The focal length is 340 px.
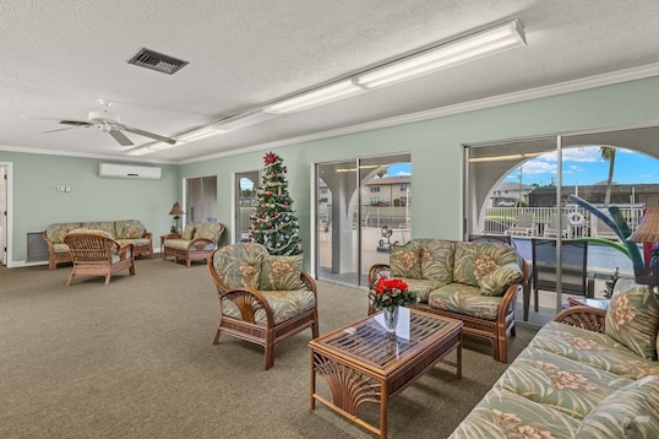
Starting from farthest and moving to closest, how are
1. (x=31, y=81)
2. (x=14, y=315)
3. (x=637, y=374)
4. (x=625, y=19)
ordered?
1. (x=14, y=315)
2. (x=31, y=81)
3. (x=625, y=19)
4. (x=637, y=374)

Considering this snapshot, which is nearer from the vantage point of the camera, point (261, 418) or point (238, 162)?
point (261, 418)

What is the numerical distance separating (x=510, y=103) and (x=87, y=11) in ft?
13.5

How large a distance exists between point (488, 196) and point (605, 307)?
180cm

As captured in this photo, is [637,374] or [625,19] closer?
[637,374]

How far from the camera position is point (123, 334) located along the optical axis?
11.2 ft

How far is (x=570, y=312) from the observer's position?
2.73 metres

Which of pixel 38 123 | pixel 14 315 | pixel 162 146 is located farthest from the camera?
pixel 162 146

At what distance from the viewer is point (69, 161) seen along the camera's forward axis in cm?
741

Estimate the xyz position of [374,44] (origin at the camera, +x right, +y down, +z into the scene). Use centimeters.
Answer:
(34, -137, 261)

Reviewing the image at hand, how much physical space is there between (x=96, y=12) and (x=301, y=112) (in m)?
2.64

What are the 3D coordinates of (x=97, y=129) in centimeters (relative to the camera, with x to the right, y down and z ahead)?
(-379, -147, 517)

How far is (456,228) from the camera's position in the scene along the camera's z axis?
442 cm

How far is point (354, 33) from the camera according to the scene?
2.43 m

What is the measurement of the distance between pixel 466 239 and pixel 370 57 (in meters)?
2.71

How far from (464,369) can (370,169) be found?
10.6 ft

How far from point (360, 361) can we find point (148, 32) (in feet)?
8.58

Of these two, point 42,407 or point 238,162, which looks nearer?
point 42,407

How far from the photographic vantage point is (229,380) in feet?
8.53

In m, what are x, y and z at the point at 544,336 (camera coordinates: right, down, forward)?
(1.42, 0.77, 2.39)

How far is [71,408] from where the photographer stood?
218 cm

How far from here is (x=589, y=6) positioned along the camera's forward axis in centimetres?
219

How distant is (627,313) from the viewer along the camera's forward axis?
229cm
